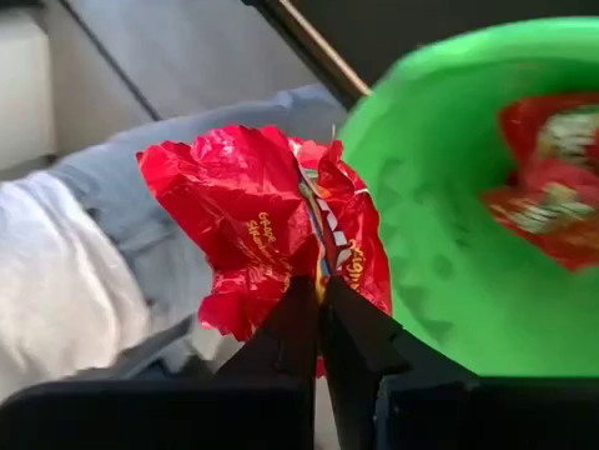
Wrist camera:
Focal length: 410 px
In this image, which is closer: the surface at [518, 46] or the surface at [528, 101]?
The surface at [518, 46]

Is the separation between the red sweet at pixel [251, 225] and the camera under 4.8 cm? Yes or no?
No

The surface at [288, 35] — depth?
32 cm

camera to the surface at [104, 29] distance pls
200 cm

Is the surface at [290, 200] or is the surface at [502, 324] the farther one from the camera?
The surface at [502, 324]

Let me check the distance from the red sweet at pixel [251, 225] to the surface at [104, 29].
236 cm

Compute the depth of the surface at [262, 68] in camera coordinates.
141 cm

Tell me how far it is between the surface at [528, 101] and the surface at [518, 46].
8 cm

